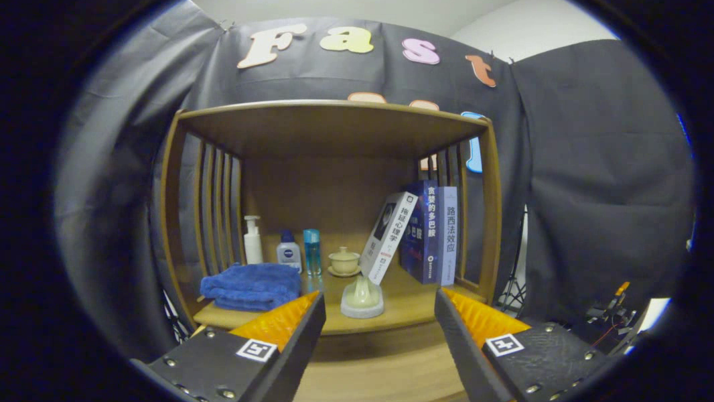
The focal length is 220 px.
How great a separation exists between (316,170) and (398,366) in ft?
1.969

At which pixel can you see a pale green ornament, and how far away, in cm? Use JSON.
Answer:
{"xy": [362, 297], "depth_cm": 33.0}

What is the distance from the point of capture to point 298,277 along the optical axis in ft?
1.420

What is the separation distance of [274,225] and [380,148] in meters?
0.386

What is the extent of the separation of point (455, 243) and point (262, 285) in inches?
15.63

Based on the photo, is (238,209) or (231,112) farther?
(238,209)

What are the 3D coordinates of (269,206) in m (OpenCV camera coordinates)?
(-0.257, 0.014, 0.608)

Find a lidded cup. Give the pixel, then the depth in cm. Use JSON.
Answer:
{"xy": [345, 262], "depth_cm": 52.0}

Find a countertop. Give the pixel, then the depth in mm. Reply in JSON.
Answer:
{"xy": [408, 301], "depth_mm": 373}

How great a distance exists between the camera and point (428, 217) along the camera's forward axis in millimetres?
457

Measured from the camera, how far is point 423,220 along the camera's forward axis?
46.0 centimetres

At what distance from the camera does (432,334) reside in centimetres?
37.2

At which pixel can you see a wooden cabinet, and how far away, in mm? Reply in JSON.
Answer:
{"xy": [332, 124], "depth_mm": 393}

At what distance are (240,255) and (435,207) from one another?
51.6cm

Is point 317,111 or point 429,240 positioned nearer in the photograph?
point 317,111

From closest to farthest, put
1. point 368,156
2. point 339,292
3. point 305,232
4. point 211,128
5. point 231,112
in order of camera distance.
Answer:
point 231,112, point 211,128, point 339,292, point 305,232, point 368,156

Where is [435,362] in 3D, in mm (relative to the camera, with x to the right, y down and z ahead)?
(133, 342, 275)

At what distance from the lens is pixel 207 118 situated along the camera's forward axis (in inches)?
11.49

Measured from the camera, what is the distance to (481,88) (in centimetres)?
80.6

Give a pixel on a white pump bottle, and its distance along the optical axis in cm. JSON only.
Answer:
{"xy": [254, 240], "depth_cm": 51.4}

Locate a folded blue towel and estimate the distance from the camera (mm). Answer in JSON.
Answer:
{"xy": [252, 287], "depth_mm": 319}

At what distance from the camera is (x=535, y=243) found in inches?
32.54

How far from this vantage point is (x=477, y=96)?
31.25 inches
